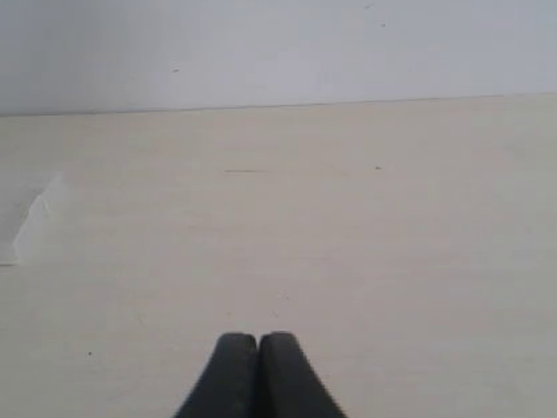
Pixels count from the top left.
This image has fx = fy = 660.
(1) the depth at the spot at (199, 159)? (Unit: centimeters)
Solution: About 61.0 cm.
(2) Judging from the image, how far is the spot at (477, 223) from the spot at (528, 372)? (Unit: centimeters)
Solution: About 15.1 cm.
(3) Tell me how far into the scene the spot at (477, 223) sits, measured from the camera. (Unit: centimeters)
Solution: About 51.0 cm.
(4) Estimate the extra distance from the camera to the spot at (528, 372) compared with the spot at (201, 417). (Unit: centimeters)
Solution: About 29.7 cm.
(5) Estimate how far from the lens the spot at (502, 340) is. (Unit: centimeters)
Solution: About 40.4 cm.
